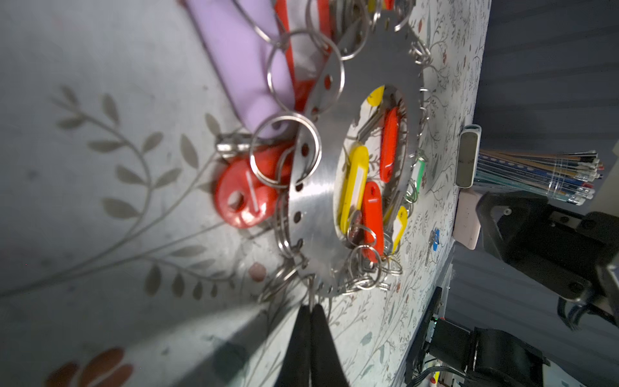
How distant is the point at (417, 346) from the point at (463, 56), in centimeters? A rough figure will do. Around 42 centimeters, point to point.
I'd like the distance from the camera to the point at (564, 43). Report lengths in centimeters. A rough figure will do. Roughly 42 centimeters.
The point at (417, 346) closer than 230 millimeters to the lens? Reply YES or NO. NO
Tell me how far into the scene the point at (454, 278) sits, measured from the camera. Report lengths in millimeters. 669 millimeters, roughly.
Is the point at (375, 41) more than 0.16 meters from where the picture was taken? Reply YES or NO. NO
